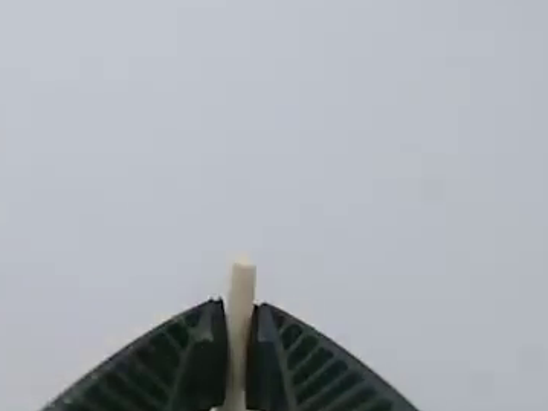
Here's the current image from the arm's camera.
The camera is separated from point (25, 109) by 35.2 cm.
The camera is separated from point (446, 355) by 34.8 cm.
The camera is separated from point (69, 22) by 35.5 cm.
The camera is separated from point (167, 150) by 35.2 cm.
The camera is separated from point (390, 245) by 35.1 cm.
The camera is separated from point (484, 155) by 35.6 cm.
